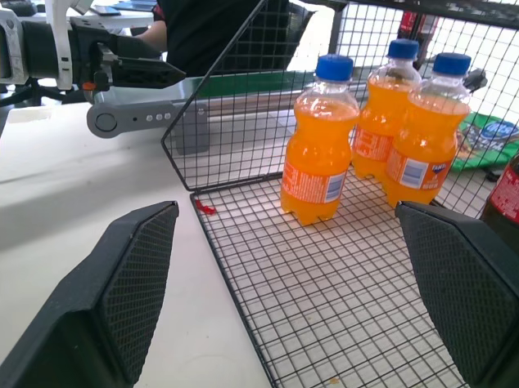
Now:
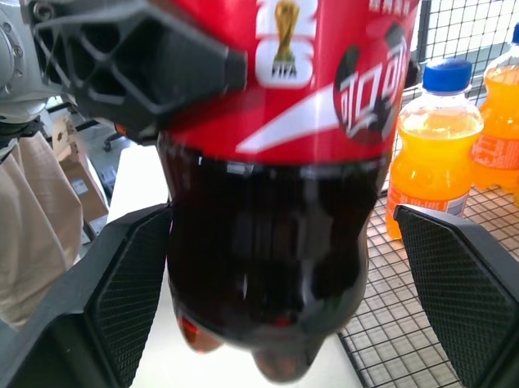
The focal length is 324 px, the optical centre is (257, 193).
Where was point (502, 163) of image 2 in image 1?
[375, 155]
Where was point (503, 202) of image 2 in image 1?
[375, 189]
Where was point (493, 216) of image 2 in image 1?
[365, 199]
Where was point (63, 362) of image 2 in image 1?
on the gripper
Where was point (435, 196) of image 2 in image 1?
[320, 171]
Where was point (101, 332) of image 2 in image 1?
on the gripper
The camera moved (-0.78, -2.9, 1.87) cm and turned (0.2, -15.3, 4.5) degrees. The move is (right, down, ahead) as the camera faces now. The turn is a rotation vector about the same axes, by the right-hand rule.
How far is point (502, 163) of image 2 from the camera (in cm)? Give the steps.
Same point in image 1: (375, 155)
Lens distortion: small
Without the rotation = (375, 155) rotated by (-0.2, 15.3, -4.5) degrees = (482, 136)
Shift in y = 136 - 163 = -27 px
Pixels from centre = 136 - 193 = -57 px
Depth = (focal length * move down - pixels from centre * move ahead) / shift = (324 * (-2.9) - (-57) * 1.87) / (-27) = (-939.6 - (-106.59)) / (-27) = -833.01 / (-27) = 30.9 cm
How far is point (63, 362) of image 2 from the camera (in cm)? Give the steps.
Same point in image 1: it moves with the camera, so can't triangulate
Depth by eye: about 5.3 cm
